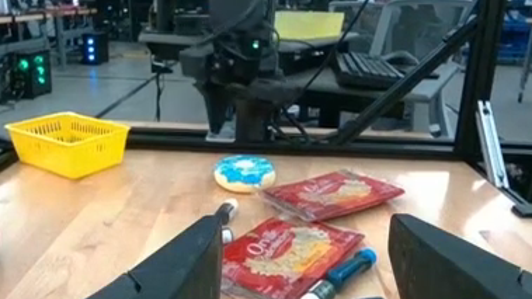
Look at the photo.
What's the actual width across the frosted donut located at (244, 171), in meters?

0.082

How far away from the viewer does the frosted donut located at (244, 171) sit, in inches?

24.3

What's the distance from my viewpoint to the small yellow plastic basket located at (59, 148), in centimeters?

60.8

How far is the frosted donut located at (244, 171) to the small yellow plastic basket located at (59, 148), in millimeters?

251

